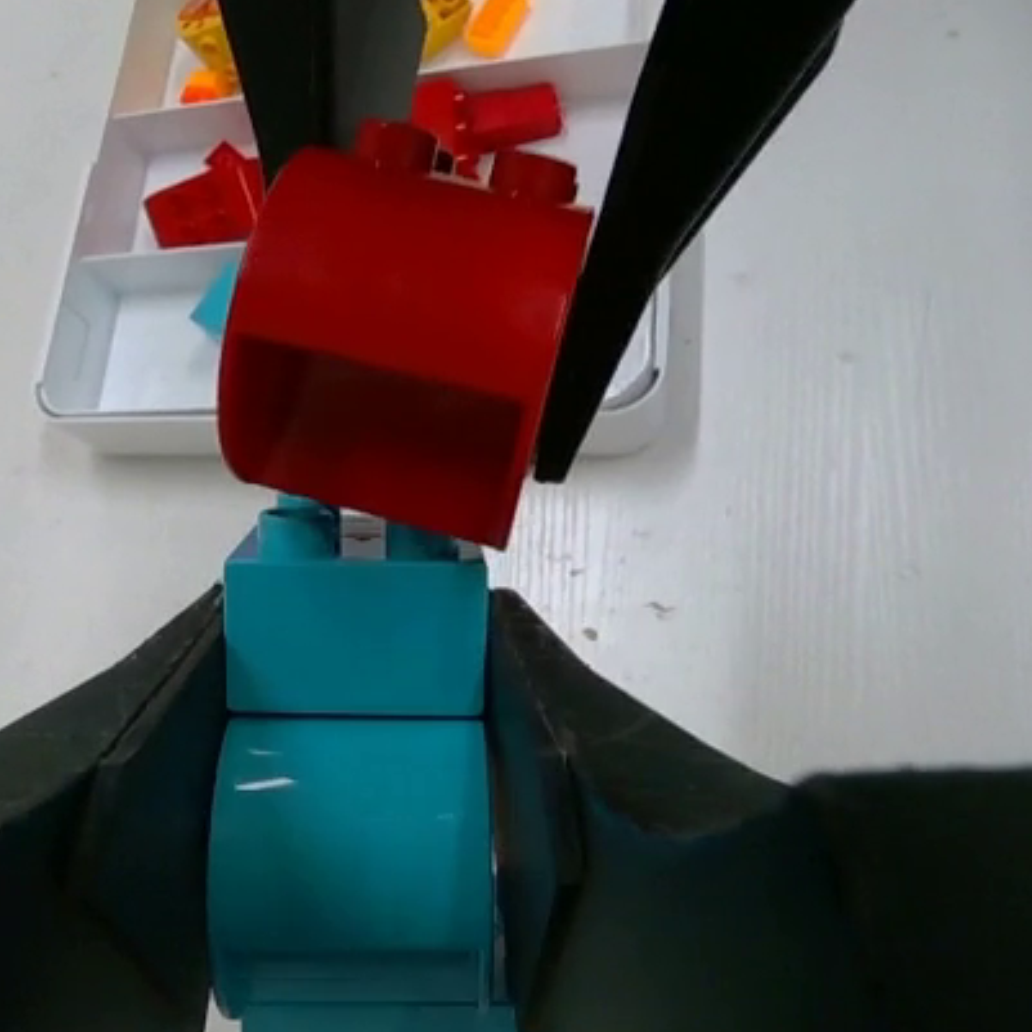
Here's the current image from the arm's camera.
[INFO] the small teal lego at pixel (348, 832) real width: 3 cm
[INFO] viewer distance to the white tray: 48 cm
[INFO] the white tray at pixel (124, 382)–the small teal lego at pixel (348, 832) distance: 39 cm
